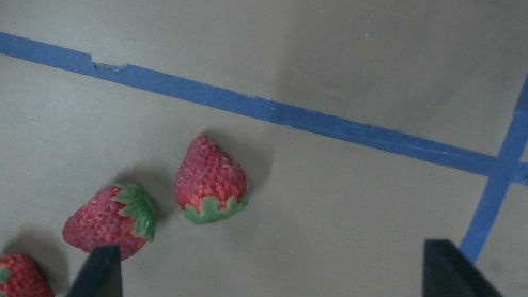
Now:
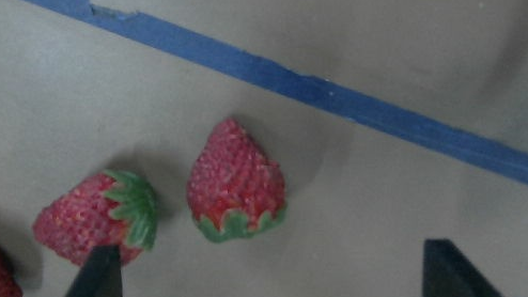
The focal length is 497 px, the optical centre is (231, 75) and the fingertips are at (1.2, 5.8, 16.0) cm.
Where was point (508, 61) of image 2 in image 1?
[392, 72]
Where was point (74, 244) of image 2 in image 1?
[95, 238]
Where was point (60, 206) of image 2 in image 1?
[82, 213]
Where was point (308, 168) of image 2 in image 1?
[263, 165]
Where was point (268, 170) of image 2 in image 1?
[231, 168]
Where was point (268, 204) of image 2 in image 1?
[232, 191]
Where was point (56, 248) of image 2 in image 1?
[81, 245]
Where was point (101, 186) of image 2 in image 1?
[111, 194]
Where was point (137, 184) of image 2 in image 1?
[137, 191]
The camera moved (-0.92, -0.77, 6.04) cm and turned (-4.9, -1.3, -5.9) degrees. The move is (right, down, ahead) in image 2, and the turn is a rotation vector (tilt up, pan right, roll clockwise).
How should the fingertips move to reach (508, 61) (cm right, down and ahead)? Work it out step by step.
In image 1: (392, 72)
Lens distortion: small
With the camera's turn undone = (392, 72) rotated by (4.9, 1.3, 5.9) degrees = (407, 47)
Disparity in x = 407 - 508 = -101 px
Pixels from centre = 407 - 231 = 176 px
Depth = (focal length * move right - pixels from centre * move ahead) / disparity = (497 * (-0.92) - 176 * 6.04) / (-101) = (-457.24 - 1063.04) / (-101) = -1520.28 / (-101) = 15.1 cm
Right of the camera = (x - centre x) * depth / focal length = (508 - 231) * 15.1 / 497 = 8.4 cm
Down from the camera = (y - centre y) * depth / focal length = (61 - 75) * 15.1 / 497 = -0.4 cm
Offset = (right, down, depth) - fingertips = (8.4, -0.4, 15.1) - (1.2, 5.8, 16.0) = (7.2, -6.2, -0.9) cm
If I closed now, would that point be between the fingertips? no
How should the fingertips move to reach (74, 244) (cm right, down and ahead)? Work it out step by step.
In image 1: (95, 238)
Lens distortion: small
With the camera's turn undone = (95, 238) rotated by (4.9, 1.3, 5.9) degrees = (97, 178)
Disparity in y = 178 - 244 = -66 px
Pixels from centre = 178 - 75 = 103 px
Depth = (focal length * move down - pixels from centre * move ahead) / disparity = (497 * (-0.77) - 103 * 6.04) / (-66) = (-382.69 - 622.12) / (-66) = -1004.81 / (-66) = 15.2 cm
Right of the camera = (x - centre x) * depth / focal length = (74 - 231) * 15.2 / 497 = -4.8 cm
Down from the camera = (y - centre y) * depth / focal length = (244 - 75) * 15.2 / 497 = 5.2 cm
Offset = (right, down, depth) - fingertips = (-4.8, 5.2, 15.2) - (1.2, 5.8, 16.0) = (-6.0, -0.6, -0.8) cm
If I closed now, would that point be between the fingertips? no
